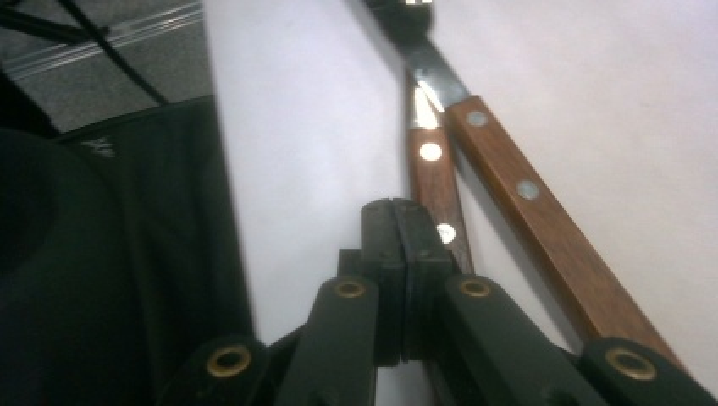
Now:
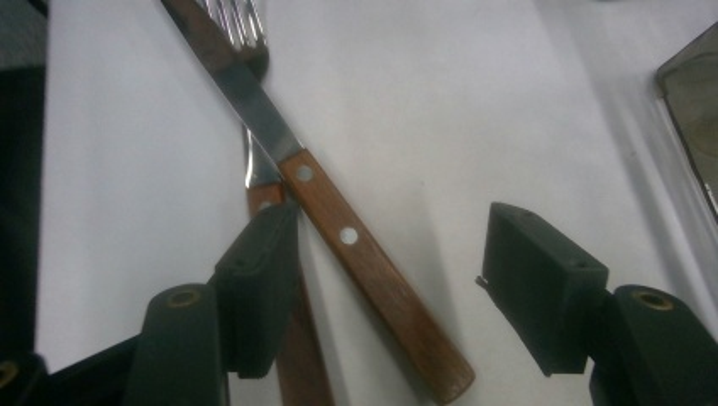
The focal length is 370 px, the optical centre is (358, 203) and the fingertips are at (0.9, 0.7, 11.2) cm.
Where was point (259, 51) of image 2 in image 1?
[424, 6]
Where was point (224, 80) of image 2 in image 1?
[392, 25]
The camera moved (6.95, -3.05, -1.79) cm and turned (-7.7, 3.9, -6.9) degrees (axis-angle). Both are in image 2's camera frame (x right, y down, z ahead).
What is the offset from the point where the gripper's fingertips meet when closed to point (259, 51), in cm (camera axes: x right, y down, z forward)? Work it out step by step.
Match in image 1: (424, 6)
Lens distortion: small
Corrected for the turn = (424, 6) rotated by (7.7, -3.9, 6.9) degrees = (431, -51)
Disparity in x = 431 - 259 = 172 px
Pixels from centre = 431 - 358 = 73 px
Depth = (focal length * move right - pixels from centre * move ahead) / disparity = (370 * 6.95 - 73 * (-1.79)) / 172 = (2571.5 - (-130.67)) / 172 = 2702.17 / 172 = 15.7 cm
Right of the camera = (x - centre x) * depth / focal length = (259 - 358) * 15.7 / 370 = -4.2 cm
Down from the camera = (y - centre y) * depth / focal length = (51 - 203) * 15.7 / 370 = -6.4 cm
From the fingertips = (right, down, depth) - fingertips = (-4.2, -6.4, 15.7) - (0.9, 0.7, 11.2) = (-5.1, -7.1, 4.5) cm
Would the fingertips close on that exact spot? no
